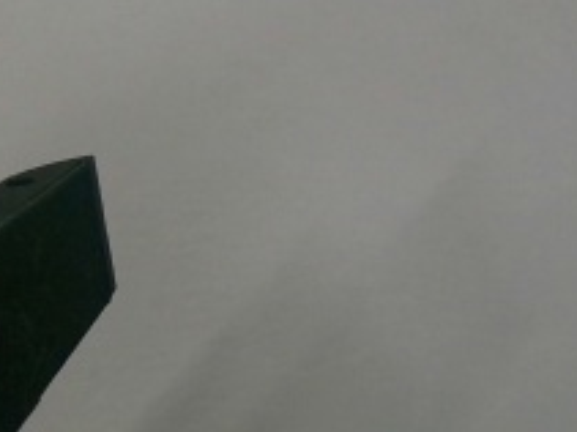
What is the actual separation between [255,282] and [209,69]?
7.1cm

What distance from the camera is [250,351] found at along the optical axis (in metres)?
0.14

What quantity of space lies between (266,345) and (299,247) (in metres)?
0.03

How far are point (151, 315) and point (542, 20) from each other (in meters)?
0.16

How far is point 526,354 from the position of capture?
142 mm

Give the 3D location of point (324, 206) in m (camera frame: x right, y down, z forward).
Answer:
(0.010, -0.003, 0.161)

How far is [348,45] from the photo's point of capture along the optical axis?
18.7 cm

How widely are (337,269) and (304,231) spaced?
0.045 ft

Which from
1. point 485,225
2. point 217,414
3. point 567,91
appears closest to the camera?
point 217,414

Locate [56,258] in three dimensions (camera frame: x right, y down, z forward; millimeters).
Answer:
(-31, 6, 84)

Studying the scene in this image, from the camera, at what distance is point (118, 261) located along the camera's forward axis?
0.15 m

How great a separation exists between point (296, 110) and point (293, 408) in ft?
0.28

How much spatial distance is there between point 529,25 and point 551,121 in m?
0.04

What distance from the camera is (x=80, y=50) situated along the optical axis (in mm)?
187

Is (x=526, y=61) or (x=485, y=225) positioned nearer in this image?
(x=485, y=225)

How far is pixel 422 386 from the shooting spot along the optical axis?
139mm

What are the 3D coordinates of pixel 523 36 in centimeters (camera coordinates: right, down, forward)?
(7.9, -6.0, 18.9)

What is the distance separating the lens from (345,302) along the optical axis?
0.15 meters

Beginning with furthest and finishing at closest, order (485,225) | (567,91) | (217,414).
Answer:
1. (567,91)
2. (485,225)
3. (217,414)

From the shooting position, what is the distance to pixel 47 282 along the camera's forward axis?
8.3 centimetres

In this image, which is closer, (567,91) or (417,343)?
(417,343)

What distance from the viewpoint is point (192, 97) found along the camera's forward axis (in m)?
0.18

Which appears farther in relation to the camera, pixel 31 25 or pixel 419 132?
pixel 31 25
